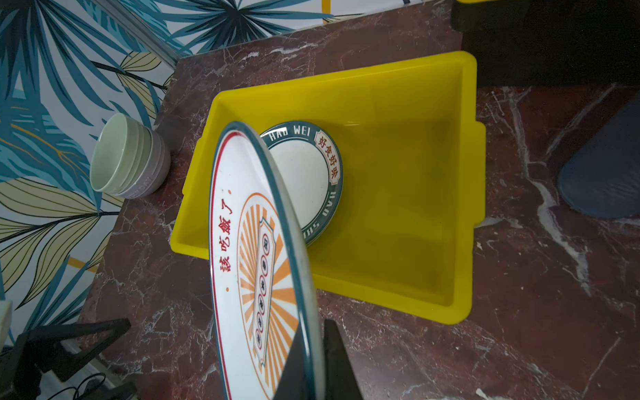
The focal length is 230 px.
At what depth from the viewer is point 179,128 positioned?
0.569m

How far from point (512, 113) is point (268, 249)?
0.339 metres

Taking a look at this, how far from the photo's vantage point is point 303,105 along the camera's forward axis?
0.349 metres

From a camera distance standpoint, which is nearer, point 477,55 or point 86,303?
point 477,55

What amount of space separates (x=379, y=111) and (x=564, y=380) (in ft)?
1.078

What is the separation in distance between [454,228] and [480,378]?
0.155 m

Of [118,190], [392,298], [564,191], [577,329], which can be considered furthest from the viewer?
[118,190]

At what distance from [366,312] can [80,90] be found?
0.771 meters

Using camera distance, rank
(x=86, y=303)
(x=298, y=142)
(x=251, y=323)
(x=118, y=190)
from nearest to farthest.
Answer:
(x=251, y=323), (x=298, y=142), (x=118, y=190), (x=86, y=303)

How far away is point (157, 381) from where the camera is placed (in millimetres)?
394

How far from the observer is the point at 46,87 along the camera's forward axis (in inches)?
19.16

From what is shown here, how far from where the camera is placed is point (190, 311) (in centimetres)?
40.6

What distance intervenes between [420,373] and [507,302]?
118mm

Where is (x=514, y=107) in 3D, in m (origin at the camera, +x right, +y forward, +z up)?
(0.245, 0.297, 0.109)

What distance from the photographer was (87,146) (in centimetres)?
55.9

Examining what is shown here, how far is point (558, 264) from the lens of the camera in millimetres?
243

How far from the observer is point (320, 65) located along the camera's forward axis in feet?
1.455

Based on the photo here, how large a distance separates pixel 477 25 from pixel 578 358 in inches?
12.19

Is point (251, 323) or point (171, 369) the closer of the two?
point (251, 323)

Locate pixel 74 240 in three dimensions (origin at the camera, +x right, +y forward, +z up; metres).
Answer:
(-0.602, 0.557, -0.093)

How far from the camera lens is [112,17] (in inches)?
22.61

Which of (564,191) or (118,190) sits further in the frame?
(118,190)

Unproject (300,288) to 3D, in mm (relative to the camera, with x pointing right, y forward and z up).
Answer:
(-6, 69, -25)
